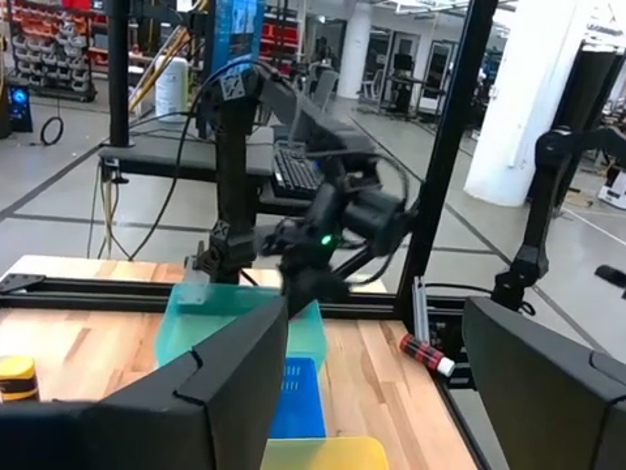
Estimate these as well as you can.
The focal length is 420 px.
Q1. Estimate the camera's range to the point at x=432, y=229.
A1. About 77.5 centimeters

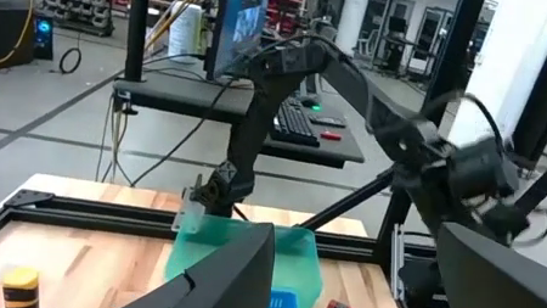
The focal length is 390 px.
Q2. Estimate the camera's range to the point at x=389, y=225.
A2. About 80.4 centimeters

